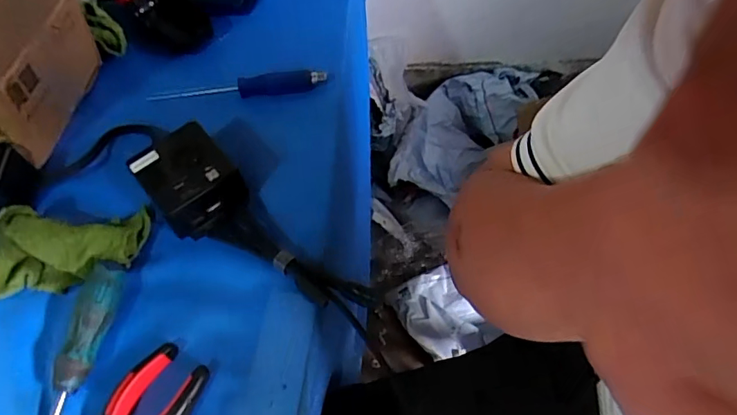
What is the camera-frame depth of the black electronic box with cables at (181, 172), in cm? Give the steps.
Edge pixels: (159, 138), (222, 223)
True size across the view ≈ 9.5 cm
Size in pixels = √((222 − 159)² + (223 − 138)²) = 106 px
Focal length ≈ 490 px
Depth = focal length × true size / size in pixels = 490 × 9.5 / 106 = 43.9 cm
